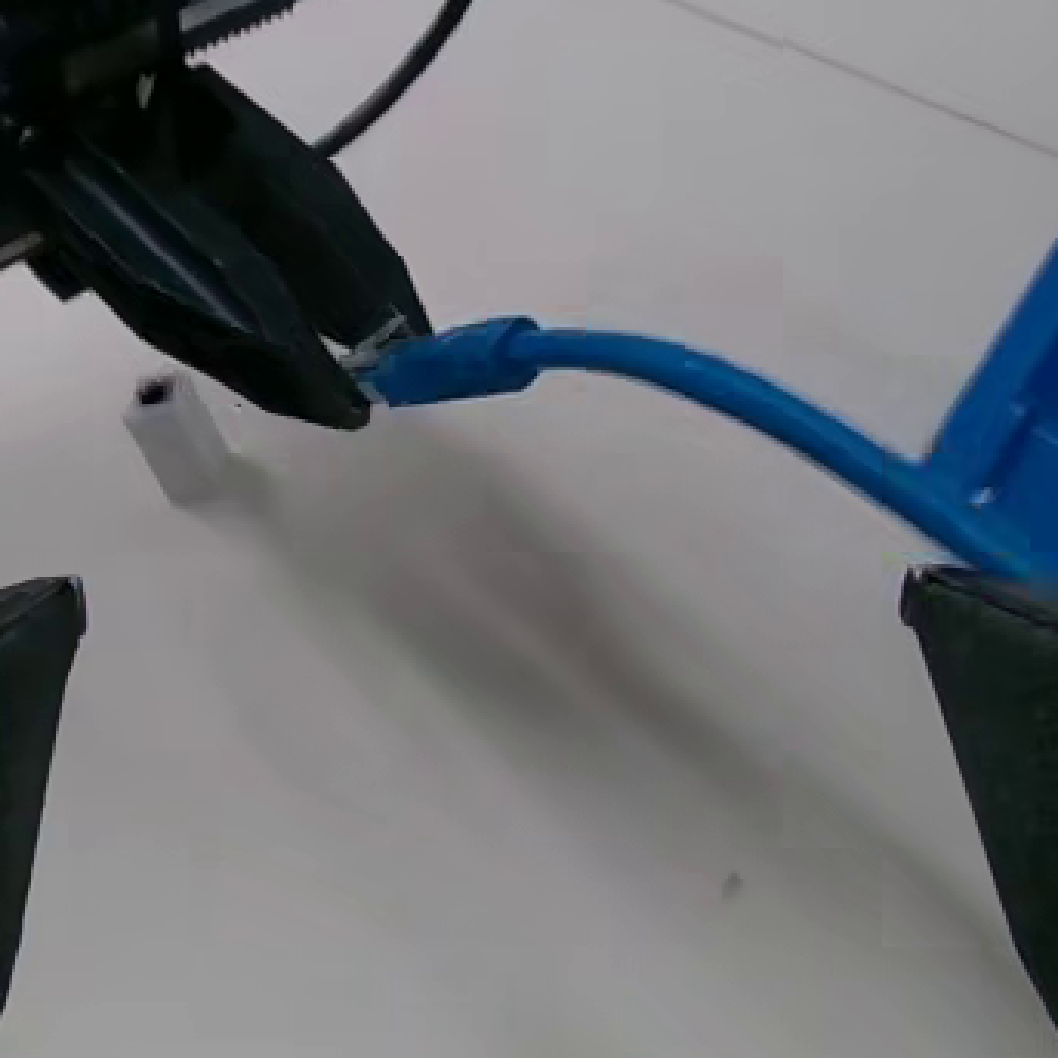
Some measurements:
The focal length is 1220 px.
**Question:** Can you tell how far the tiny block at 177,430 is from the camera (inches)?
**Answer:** The tiny block at 177,430 sits about 13.3 in away.

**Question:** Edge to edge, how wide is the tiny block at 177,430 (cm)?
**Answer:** That'd be about 2.2 cm.

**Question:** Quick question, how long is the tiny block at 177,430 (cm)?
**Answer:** Roughly 4.0 cm.

